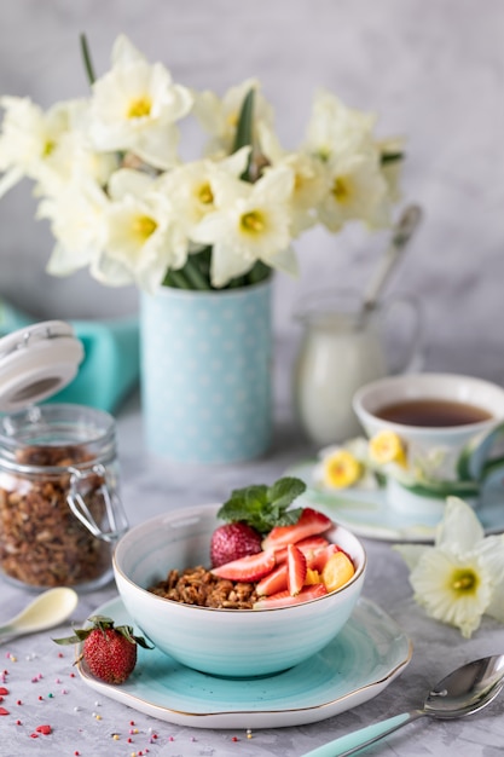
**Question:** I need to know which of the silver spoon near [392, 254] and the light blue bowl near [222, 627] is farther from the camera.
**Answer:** the silver spoon

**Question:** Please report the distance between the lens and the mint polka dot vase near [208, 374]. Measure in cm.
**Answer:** 130.9 cm

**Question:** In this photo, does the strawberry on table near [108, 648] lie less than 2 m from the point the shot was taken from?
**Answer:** yes

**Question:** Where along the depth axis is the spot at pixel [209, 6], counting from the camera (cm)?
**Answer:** 143.9 cm

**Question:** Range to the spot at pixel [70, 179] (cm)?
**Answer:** 125.5 cm

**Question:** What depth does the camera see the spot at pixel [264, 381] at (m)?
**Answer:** 1.335 m

